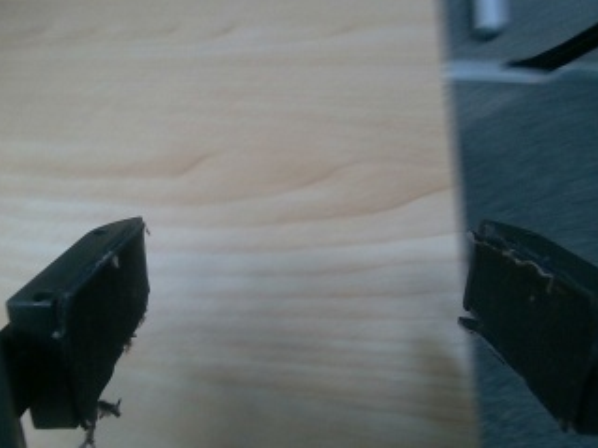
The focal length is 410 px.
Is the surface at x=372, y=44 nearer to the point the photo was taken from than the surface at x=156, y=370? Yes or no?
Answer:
no
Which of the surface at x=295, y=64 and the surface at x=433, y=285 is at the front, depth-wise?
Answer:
the surface at x=433, y=285
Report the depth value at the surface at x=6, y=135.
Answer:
183mm
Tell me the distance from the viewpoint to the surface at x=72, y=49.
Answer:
220mm
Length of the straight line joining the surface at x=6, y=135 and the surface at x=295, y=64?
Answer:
143mm
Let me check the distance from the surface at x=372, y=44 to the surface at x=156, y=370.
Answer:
176mm
